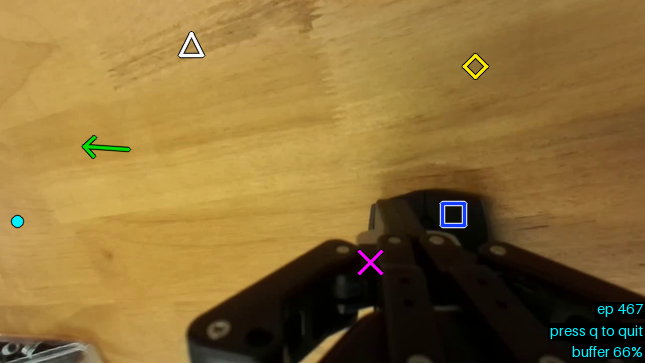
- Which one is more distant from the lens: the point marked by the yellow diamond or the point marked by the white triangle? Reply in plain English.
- The point marked by the white triangle, by depth.
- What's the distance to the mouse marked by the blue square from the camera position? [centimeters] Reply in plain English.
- Its depth is about 17.3cm.
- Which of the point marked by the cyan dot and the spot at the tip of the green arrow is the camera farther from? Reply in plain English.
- It would be the point marked by the cyan dot.
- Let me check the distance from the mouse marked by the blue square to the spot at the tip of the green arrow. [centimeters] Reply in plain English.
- 23.8cm
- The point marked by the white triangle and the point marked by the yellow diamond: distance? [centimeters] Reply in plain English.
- Roughly 14.3cm in a straight line.
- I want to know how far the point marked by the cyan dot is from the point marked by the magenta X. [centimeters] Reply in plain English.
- approx 32.6cm
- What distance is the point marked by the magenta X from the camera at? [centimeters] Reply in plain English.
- Maybe 12.3cm.
